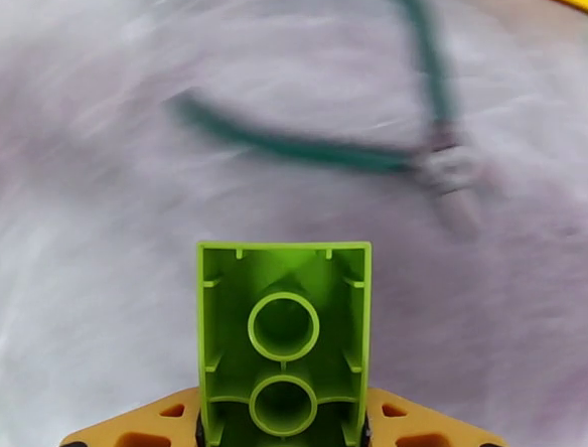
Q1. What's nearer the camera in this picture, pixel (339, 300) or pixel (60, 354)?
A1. Pixel (339, 300).

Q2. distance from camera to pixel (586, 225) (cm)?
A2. Roughly 17.3 cm.

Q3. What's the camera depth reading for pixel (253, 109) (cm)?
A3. Roughly 18.7 cm.

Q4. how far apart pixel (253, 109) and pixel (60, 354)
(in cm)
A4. Roughly 14.3 cm.

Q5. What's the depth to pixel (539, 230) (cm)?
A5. Roughly 17.3 cm.

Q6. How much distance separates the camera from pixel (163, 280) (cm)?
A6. Roughly 17.1 cm.

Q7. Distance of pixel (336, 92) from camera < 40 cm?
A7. Yes.

